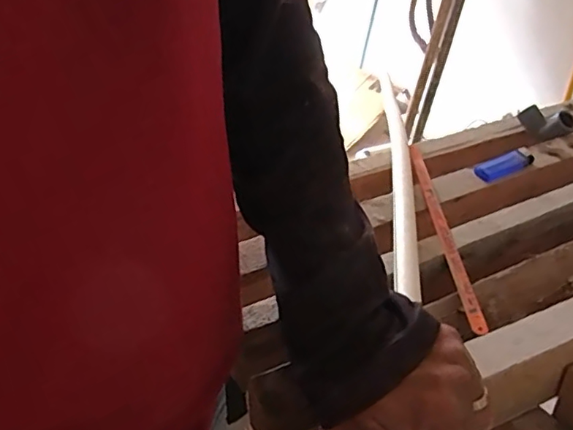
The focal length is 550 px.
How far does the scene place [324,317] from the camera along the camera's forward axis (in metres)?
0.357

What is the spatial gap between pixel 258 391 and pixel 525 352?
0.646ft

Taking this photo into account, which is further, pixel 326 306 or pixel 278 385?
pixel 278 385

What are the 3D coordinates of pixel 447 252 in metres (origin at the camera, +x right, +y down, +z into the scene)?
(0.150, 0.035, 0.515)

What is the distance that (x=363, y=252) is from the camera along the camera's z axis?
36.0 centimetres

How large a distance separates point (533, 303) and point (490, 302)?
0.150 feet

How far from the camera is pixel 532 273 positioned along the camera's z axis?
1.714ft

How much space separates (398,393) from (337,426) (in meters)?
0.047

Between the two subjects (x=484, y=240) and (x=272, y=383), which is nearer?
(x=272, y=383)

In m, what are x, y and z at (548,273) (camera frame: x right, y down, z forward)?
(0.249, 0.056, 0.525)

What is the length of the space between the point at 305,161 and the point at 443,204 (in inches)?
11.14

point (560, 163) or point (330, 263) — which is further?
point (560, 163)

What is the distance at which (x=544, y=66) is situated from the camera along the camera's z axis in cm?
197.6

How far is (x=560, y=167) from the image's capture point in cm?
66.3

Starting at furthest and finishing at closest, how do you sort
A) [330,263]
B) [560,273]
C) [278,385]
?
1. [560,273]
2. [278,385]
3. [330,263]

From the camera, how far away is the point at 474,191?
0.615 meters

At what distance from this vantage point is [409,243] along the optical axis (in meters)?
0.498

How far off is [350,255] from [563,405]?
23.0 centimetres

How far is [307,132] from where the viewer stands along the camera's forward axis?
1.158ft

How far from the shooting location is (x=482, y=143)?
0.735m

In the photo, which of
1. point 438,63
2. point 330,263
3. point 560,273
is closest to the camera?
point 330,263

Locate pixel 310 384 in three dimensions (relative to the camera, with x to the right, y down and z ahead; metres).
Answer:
(0.015, 0.109, 0.360)

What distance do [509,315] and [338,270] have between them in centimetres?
21.3
